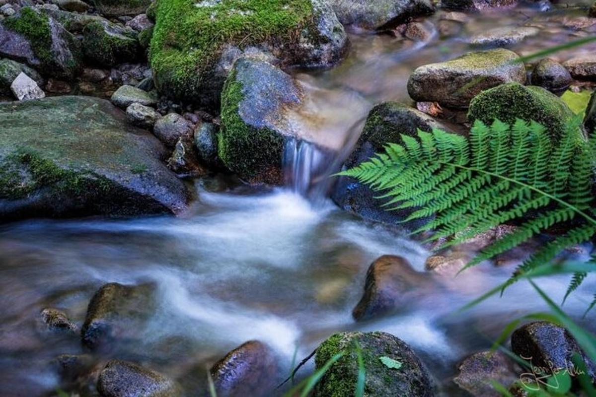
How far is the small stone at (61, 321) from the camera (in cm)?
350.8
